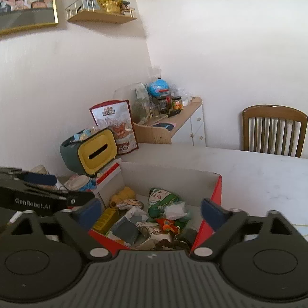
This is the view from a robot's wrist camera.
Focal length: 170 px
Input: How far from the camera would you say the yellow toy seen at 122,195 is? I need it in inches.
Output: 18.4
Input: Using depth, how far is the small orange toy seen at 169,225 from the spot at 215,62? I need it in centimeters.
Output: 110.6
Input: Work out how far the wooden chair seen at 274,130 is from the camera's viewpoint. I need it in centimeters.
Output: 98.9
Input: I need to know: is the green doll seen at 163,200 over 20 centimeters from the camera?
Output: Yes
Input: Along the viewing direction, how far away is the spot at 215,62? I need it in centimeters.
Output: 104.8
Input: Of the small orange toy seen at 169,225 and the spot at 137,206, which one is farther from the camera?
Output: spot at 137,206
